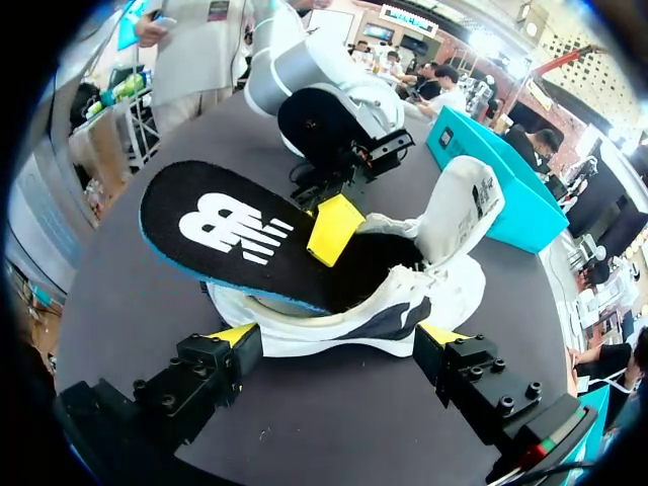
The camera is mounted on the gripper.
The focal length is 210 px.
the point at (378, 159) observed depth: 6.3 inches
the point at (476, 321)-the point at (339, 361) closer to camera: the point at (339, 361)
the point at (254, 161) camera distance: 12.6 inches
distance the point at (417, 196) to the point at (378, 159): 9.2 inches
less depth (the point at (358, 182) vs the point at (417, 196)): the point at (358, 182)
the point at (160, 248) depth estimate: 2.3 inches
